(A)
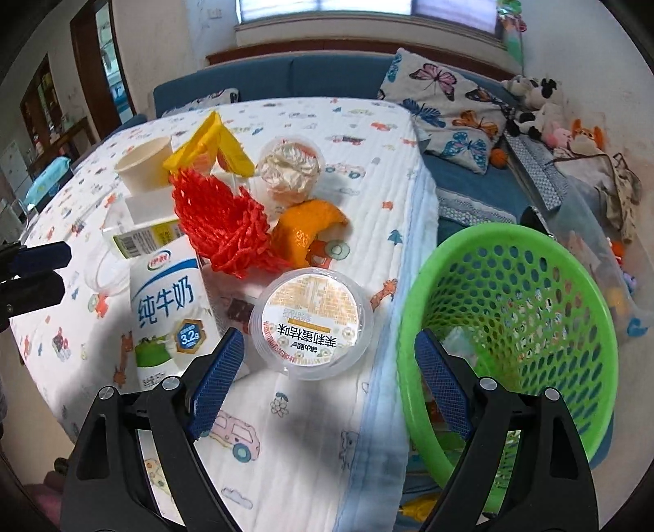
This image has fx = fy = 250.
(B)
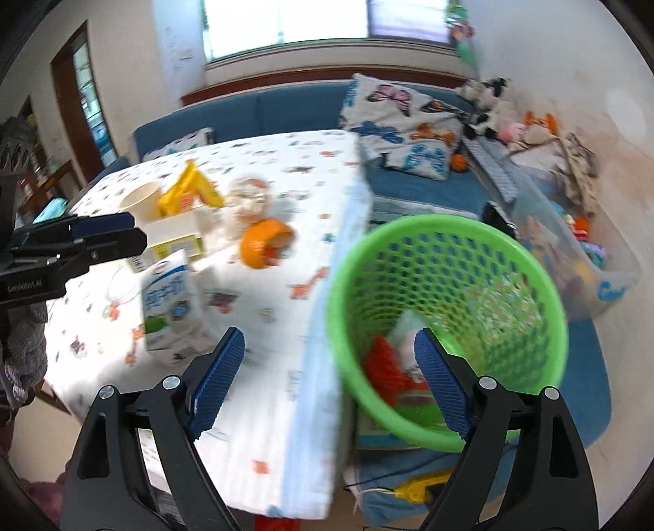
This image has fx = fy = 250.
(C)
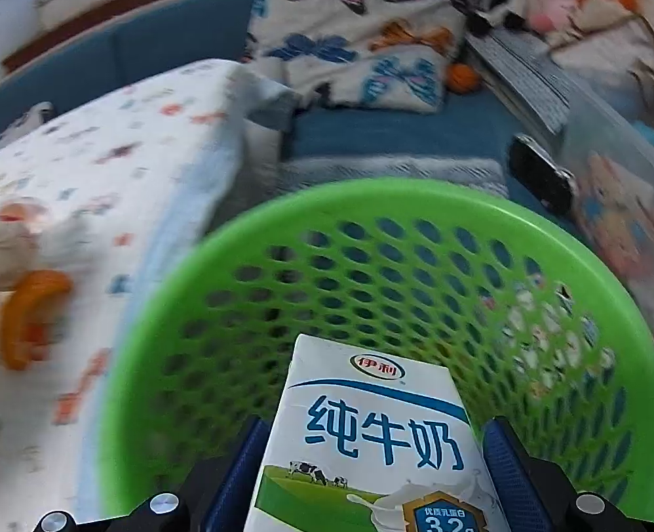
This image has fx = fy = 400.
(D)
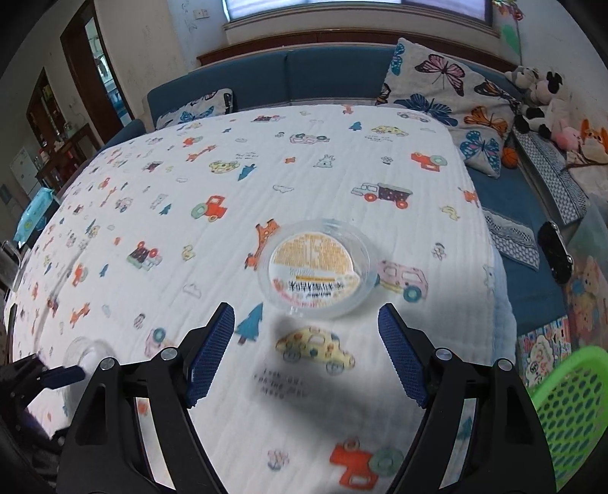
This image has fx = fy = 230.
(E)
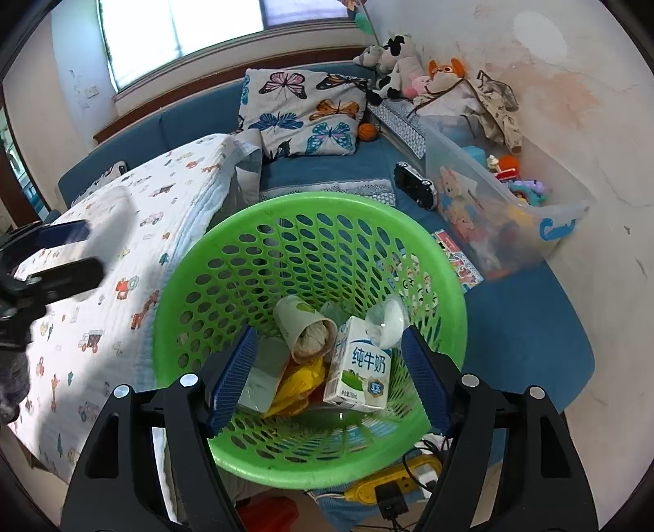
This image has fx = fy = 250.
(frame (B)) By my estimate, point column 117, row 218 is 152 mm from the camera.
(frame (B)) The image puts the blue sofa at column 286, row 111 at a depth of 1142 mm.
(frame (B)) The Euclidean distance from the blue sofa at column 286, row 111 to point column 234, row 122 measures 325 mm.
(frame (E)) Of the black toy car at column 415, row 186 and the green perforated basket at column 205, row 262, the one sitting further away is the black toy car.
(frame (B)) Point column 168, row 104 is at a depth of 1223 mm.
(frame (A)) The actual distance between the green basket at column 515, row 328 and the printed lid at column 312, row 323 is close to 317 mm.
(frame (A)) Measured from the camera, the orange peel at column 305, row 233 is 187 mm away.
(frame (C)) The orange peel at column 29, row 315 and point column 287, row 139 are 774 mm apart.
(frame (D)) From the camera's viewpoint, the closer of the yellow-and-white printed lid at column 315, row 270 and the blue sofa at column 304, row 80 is the yellow-and-white printed lid.
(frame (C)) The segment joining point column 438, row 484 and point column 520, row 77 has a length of 951 mm.
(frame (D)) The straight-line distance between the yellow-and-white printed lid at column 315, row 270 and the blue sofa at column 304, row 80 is 1077 mm.
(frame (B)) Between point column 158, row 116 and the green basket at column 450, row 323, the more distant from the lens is point column 158, row 116.
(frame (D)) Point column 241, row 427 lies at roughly 107 mm from the camera.
